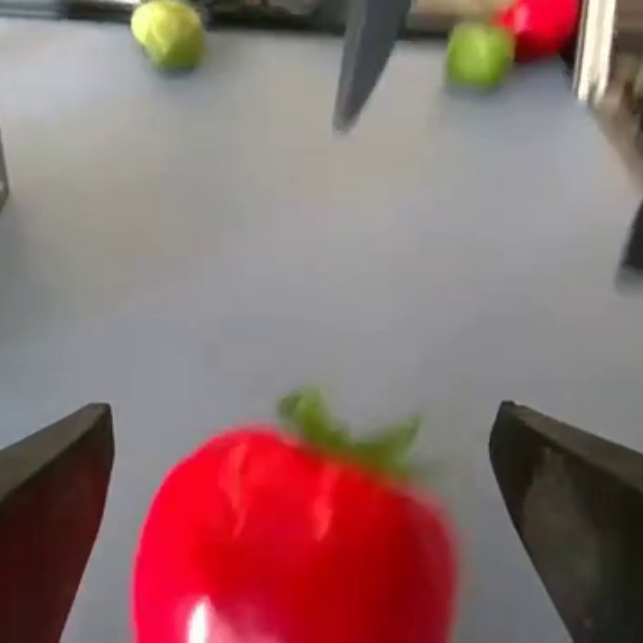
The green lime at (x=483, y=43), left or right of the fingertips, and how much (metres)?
Right by 0.16 metres
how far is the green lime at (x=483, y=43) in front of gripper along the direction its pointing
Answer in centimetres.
Approximately 39 centimetres
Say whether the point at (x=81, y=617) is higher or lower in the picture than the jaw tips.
Lower
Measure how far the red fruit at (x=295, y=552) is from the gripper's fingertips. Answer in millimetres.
Approximately 24 millimetres
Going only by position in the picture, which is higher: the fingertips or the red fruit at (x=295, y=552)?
The fingertips
